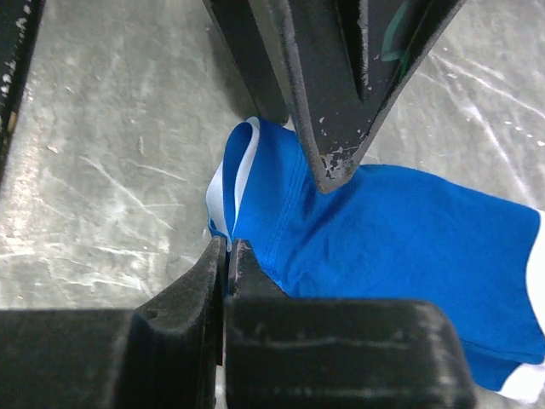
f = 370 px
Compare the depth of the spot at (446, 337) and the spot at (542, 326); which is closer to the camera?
the spot at (446, 337)

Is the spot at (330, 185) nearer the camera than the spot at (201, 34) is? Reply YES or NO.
YES

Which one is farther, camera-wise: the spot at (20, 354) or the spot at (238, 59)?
the spot at (238, 59)

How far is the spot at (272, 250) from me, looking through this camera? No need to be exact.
17cm

